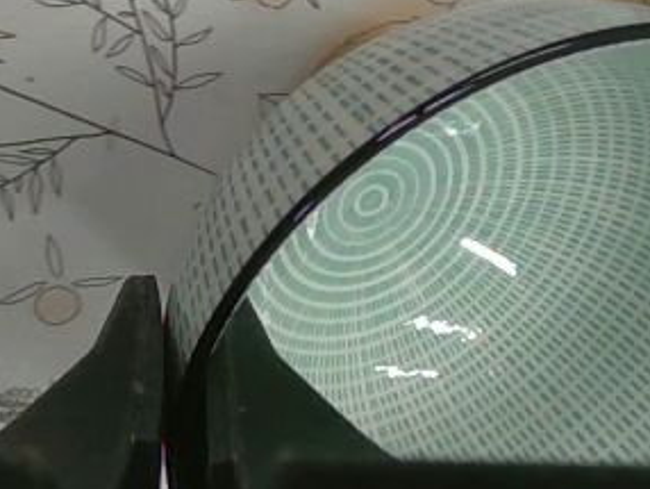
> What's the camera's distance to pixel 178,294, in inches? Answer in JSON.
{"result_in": 4.7}
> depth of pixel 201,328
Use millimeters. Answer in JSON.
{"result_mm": 108}
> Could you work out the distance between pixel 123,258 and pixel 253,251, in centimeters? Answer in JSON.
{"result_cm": 7.8}
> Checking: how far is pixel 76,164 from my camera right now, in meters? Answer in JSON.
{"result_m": 0.162}
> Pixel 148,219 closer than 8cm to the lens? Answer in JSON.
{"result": false}
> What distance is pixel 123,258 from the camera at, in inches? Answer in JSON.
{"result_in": 6.9}
